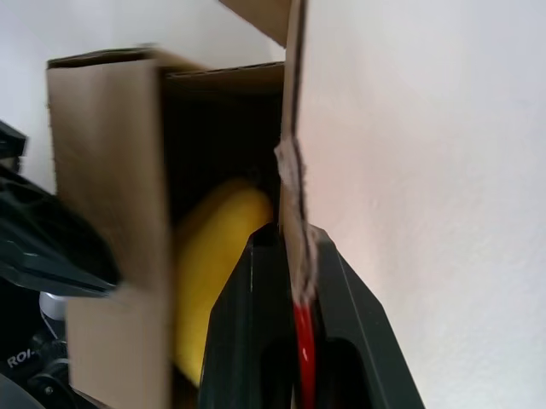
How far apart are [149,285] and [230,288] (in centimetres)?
4.7

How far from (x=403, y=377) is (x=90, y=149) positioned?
0.103 meters

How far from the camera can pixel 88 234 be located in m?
0.115

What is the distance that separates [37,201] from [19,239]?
14 mm

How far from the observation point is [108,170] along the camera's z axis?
0.103 m

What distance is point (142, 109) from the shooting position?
0.094 metres

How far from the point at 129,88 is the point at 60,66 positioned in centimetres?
3.3

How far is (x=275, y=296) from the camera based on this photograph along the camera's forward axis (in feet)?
0.209

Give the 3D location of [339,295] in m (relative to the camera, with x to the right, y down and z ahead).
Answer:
(0.014, 0.018, 0.066)

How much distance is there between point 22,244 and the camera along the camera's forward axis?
0.339ft

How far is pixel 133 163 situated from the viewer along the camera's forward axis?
99 millimetres

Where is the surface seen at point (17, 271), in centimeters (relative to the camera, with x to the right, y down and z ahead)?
(-7.9, 2.2, 10.6)

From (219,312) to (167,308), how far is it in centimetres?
4.3

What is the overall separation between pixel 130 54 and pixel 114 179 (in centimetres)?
3.7

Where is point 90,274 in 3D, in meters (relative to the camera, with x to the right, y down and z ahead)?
(-0.057, 0.023, 0.108)

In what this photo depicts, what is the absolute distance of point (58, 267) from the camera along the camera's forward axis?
10.4 cm

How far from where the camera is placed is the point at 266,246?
0.075 metres

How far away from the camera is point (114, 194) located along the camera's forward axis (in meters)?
0.105
